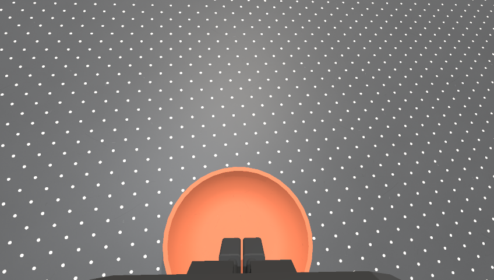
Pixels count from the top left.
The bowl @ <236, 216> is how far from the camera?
Somewhere near 0.207 m.

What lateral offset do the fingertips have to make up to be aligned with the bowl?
Something like 0.004 m left.

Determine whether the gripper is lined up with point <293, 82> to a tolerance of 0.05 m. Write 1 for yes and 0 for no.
0

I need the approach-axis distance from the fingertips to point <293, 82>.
0.129 m more.

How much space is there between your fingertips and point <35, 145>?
About 0.192 m.

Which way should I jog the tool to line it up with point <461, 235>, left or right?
I'd say right.

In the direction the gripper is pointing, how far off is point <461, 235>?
That'd be 0.096 m.

